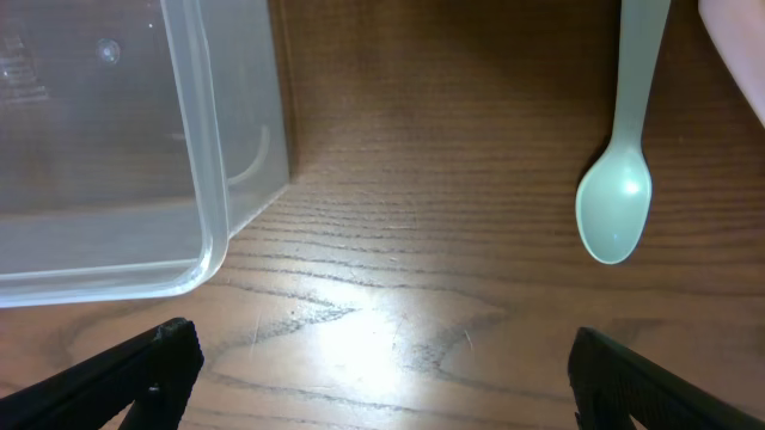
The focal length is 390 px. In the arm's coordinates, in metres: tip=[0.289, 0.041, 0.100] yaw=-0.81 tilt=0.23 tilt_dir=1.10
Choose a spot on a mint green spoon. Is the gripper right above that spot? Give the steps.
Mint green spoon: at (614, 186)
Going straight down, the gripper lands at: (397, 235)
Gap right in the image: about 0.103 m
Gap up in the image: about 0.029 m
Image right, in the arm's axes = (cos(yaw), sin(yaw)) = (cos(-0.81), sin(-0.81)) = (0.689, -0.724)
Image up, in the arm's axes = (-sin(yaw), cos(yaw)) = (0.724, 0.689)
Move = gap right * image right + gap up * image up = 0.103 * (0.689, -0.724) + 0.029 * (0.724, 0.689) = (0.092, -0.055) m
Goal = tip + move = (0.289, 0.041) + (0.092, -0.055) = (0.381, -0.014) m
Length of the move = sqrt(0.092^2 + (-0.055)^2) = 0.107 m
Lined up (within 0.02 m)? 0.107 >= 0.02, so no
